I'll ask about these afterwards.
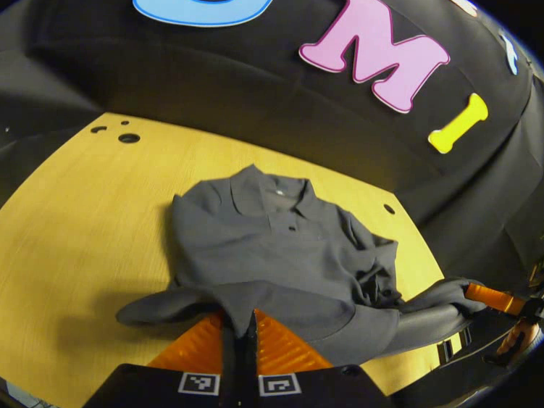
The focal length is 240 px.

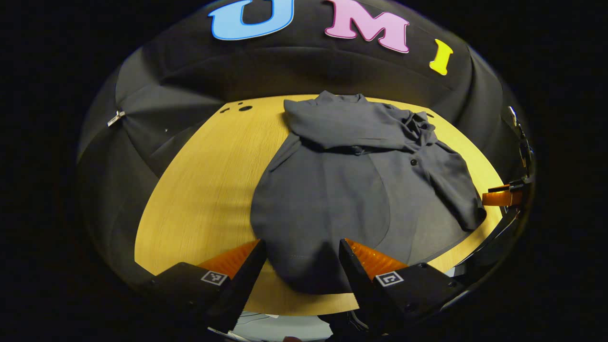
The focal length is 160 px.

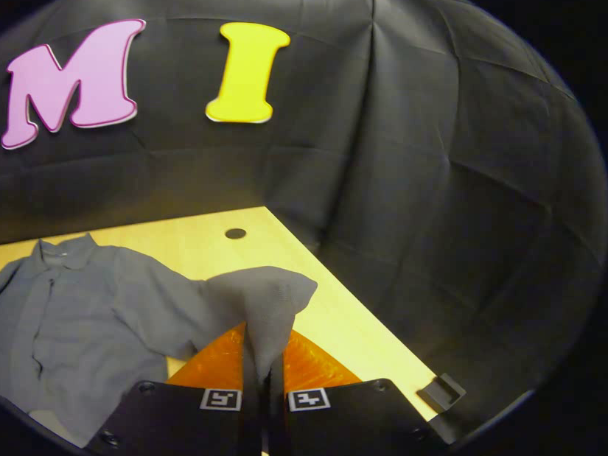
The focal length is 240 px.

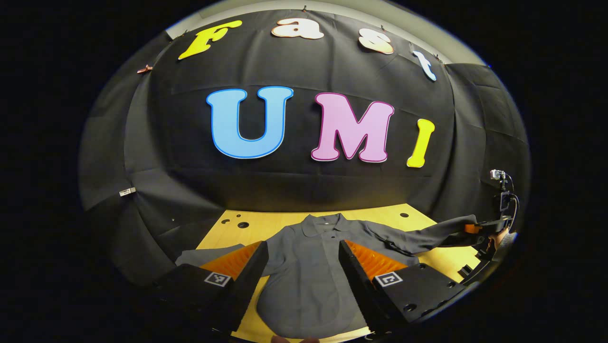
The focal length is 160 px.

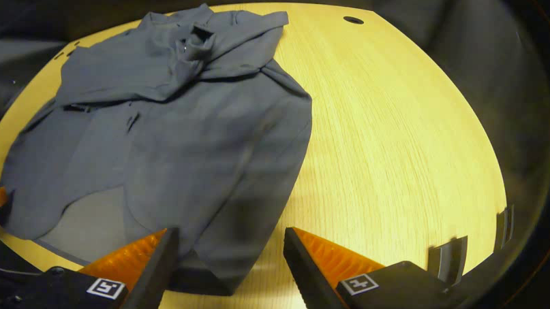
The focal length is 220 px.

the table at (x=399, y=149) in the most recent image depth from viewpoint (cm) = 23.5
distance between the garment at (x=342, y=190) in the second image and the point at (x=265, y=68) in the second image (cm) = 58.1
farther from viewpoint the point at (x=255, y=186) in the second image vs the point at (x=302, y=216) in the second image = point at (x=255, y=186) in the second image
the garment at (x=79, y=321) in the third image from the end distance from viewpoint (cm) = 21.3
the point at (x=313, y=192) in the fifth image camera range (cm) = 20.5
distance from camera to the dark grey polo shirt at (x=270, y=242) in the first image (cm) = 36.6
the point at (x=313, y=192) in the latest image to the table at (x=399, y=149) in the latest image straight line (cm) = 12.7
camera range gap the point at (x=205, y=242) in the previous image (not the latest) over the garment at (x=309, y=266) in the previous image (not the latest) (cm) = 7.4
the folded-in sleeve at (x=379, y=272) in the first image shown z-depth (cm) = 41.0
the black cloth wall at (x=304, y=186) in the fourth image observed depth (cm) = 67.7
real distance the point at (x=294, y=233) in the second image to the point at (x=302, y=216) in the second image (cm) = 3.0
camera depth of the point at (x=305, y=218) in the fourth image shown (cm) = 71.2
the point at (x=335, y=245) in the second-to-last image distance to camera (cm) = 52.7
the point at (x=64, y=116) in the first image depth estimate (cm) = 40.8
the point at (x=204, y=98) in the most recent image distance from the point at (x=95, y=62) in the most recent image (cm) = 31.2
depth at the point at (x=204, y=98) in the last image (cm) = 27.3
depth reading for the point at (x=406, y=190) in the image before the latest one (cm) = 74.8
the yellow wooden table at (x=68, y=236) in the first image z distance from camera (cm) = 22.8
